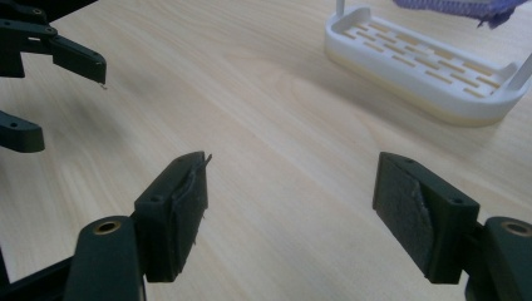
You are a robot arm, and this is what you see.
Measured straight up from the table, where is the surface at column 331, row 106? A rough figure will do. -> roughly 0 cm
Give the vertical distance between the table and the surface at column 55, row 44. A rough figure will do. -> roughly 7 cm
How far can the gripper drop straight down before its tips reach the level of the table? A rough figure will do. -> roughly 8 cm
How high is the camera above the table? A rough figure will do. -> roughly 17 cm
